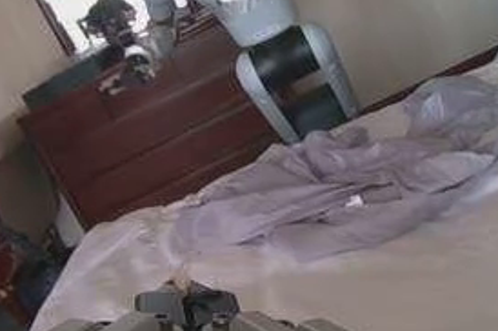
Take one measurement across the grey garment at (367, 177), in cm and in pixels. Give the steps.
Real span ≈ 55.9 cm
Edge pixels: (192, 250), (493, 126)
Span in pixels = √((493 − 192)² + (250 − 126)²) = 326 px
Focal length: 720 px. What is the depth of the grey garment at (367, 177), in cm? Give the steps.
Distance = focal length × real span / span in pixels = 720 × 55.9 / 326 = 123.5 cm
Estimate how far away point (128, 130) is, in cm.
322.3
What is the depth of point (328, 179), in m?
1.243
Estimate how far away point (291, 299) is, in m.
0.988
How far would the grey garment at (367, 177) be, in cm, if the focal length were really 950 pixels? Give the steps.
Distance = focal length × real span / span in pixels = 950 × 55.9 / 326 = 162.9 cm
